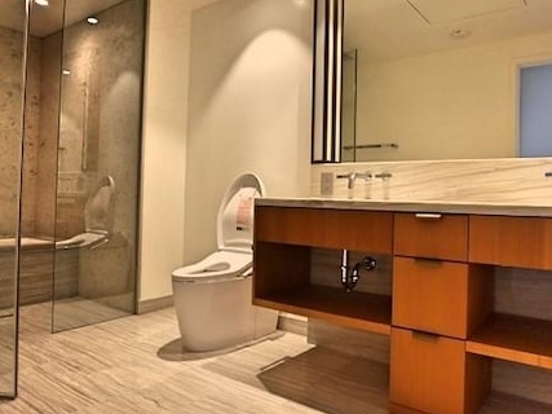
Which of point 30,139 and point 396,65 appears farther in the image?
point 30,139

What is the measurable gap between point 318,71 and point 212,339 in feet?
5.32

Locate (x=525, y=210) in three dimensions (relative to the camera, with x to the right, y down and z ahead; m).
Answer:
(0.78, 0.01, 1.18)

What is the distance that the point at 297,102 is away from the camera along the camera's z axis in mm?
2491

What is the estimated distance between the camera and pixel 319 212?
1.72m

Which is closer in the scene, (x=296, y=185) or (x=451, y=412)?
(x=451, y=412)

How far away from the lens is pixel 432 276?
1.38 metres

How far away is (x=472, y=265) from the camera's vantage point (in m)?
1.34

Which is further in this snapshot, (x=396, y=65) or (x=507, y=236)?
(x=396, y=65)

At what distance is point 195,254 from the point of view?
124 inches

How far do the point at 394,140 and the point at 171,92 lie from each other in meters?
1.82

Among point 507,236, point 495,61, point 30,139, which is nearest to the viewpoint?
point 507,236

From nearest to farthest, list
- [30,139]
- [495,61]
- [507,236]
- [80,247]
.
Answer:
[507,236], [495,61], [80,247], [30,139]

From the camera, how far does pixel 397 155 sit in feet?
6.83

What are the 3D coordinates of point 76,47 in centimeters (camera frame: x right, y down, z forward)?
(-132, -108, 287)

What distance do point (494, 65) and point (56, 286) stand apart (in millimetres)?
2949

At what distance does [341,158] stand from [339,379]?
116 cm

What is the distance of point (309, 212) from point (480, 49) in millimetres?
1179

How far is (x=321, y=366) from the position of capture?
203 centimetres

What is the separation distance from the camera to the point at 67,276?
116 inches

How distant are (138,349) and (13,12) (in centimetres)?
188

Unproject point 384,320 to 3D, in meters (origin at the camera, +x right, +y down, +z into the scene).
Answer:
(0.43, 0.45, 1.58)

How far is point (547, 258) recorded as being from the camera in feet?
3.77
